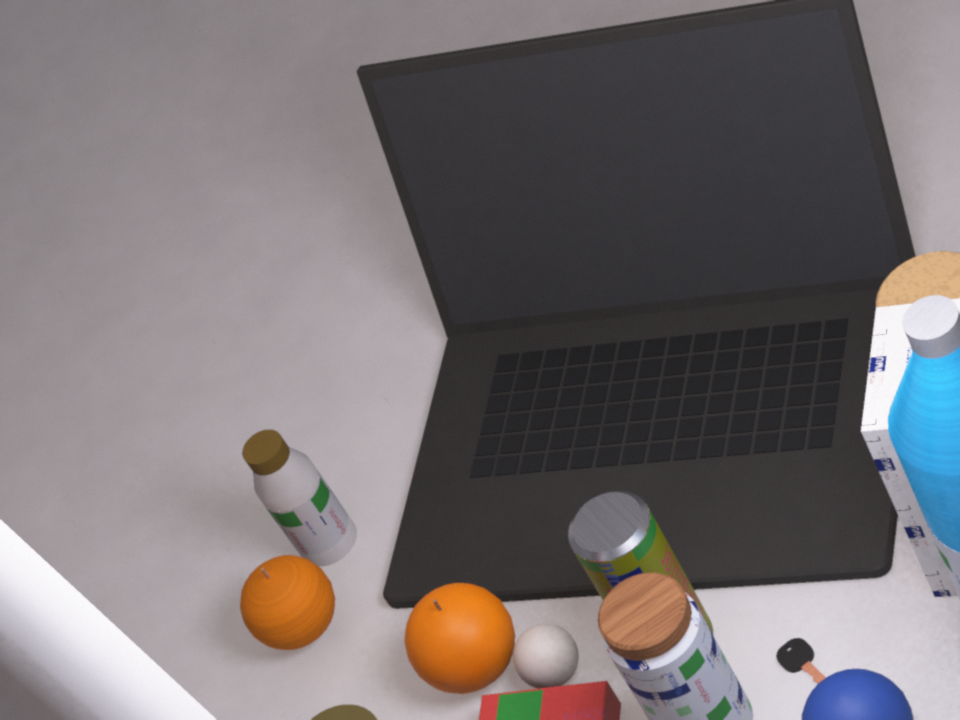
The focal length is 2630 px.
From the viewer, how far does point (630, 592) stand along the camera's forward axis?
156.7 cm

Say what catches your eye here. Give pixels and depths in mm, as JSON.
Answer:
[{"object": "bottle", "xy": [299, 499], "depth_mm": 1811}, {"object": "ball", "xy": [545, 656], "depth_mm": 1685}]

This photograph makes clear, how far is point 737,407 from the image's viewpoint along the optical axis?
1.793 meters

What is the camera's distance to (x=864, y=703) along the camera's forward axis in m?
1.538

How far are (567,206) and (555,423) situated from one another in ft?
0.503

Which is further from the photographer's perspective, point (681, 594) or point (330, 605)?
point (330, 605)

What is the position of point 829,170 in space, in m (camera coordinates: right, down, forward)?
(0.236, -0.128, 1.778)

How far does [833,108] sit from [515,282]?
28.2 centimetres

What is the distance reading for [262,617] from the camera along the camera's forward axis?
1.783 metres

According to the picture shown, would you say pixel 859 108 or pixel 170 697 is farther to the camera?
pixel 859 108

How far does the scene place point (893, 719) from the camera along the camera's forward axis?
1.540 metres

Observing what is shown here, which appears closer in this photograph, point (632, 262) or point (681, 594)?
point (681, 594)

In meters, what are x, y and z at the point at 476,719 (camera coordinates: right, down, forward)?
(-0.002, 0.235, 1.722)

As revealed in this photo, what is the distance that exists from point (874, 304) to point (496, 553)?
311mm

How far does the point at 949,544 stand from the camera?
1468mm

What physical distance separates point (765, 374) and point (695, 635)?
30.0 centimetres

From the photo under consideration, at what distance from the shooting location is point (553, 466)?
182.3 cm

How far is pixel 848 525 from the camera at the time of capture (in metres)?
1.694
